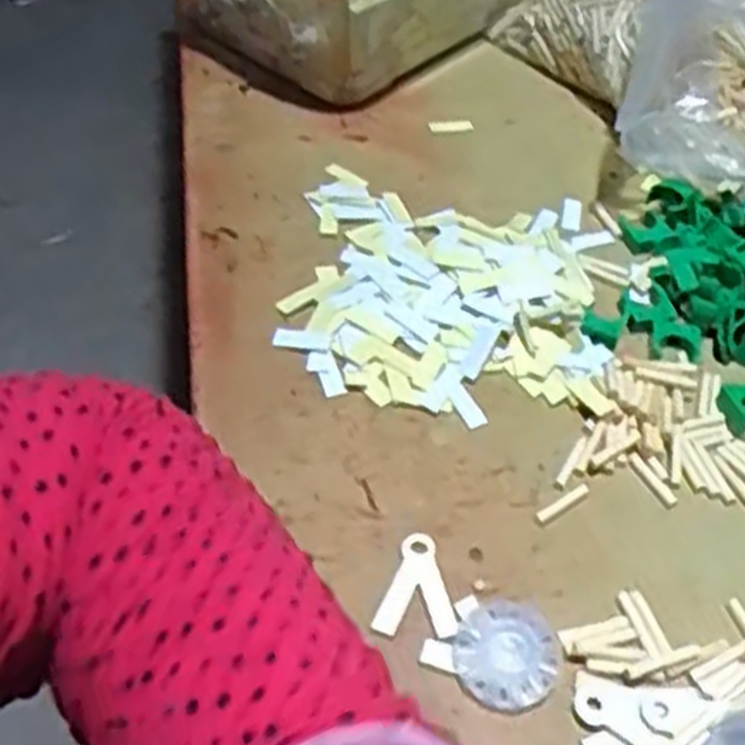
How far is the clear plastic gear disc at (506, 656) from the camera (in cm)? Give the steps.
Opposite edges: (508, 600), (508, 714)
Physical size ≈ 4.2 cm
Apparent size = 714 − 600 = 114 px
Focal length ≈ 1010 px
Depth = focal length × physical size ÷ apparent size = 1010 × 4.2 ÷ 114 = 37.2 cm
